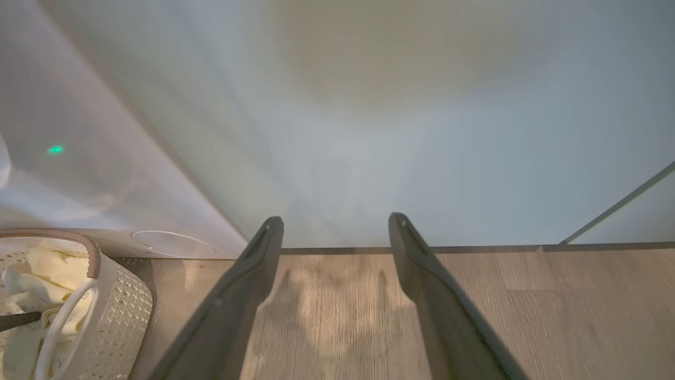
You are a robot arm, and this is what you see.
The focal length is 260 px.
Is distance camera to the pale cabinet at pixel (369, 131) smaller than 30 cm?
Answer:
Yes.
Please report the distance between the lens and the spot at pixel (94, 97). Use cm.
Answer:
Around 15.6 cm.
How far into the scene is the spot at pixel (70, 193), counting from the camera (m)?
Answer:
Around 0.254 m.
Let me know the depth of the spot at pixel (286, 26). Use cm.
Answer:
Around 12.1 cm.
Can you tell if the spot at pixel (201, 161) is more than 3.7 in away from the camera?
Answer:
Yes.
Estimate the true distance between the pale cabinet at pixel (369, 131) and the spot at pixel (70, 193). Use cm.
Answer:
Around 31.4 cm.
